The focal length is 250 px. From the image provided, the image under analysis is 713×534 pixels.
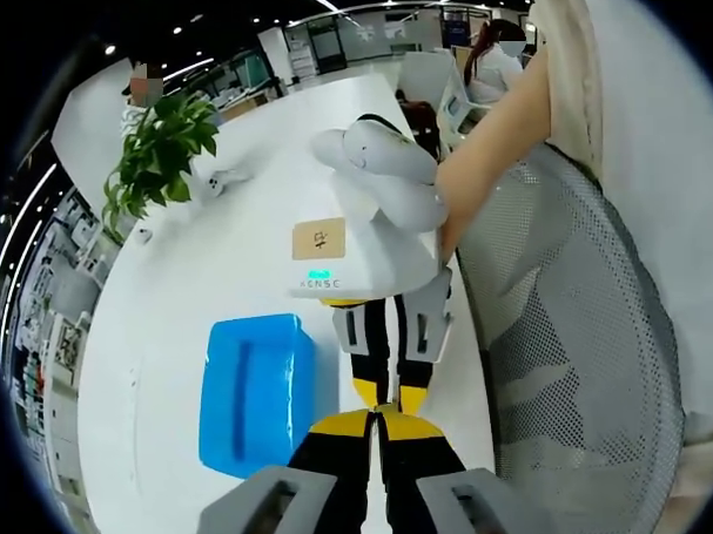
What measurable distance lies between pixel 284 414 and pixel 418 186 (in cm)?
25.4

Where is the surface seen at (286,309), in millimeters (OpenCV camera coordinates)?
(-91, 53, 305)

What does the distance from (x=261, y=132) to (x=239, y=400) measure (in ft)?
3.055

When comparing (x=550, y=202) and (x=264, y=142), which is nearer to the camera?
(x=550, y=202)

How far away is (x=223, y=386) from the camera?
0.232m

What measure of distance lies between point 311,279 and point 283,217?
1.174 feet

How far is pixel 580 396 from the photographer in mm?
121

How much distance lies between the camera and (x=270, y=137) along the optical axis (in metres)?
0.727

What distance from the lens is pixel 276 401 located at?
234mm

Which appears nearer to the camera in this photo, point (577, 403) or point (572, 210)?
point (577, 403)

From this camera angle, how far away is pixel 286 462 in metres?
0.190

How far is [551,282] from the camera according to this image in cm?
18.7

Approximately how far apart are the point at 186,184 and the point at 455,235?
0.575 meters

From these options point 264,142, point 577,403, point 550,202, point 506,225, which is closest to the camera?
point 577,403

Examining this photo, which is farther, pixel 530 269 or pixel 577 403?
pixel 530 269

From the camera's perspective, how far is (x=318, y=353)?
0.853 feet

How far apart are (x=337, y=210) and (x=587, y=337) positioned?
22.8 cm

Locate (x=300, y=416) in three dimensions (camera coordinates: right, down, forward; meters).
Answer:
(-0.055, 0.135, 0.195)

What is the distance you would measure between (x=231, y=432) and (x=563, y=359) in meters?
0.361

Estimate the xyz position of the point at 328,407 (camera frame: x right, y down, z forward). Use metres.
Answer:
(-0.031, 0.142, 0.222)

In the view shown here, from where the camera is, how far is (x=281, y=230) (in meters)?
0.400

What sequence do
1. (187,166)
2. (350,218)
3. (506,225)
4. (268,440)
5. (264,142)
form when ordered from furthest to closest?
(264,142), (187,166), (506,225), (268,440), (350,218)

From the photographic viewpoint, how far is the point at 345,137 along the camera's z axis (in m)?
0.076
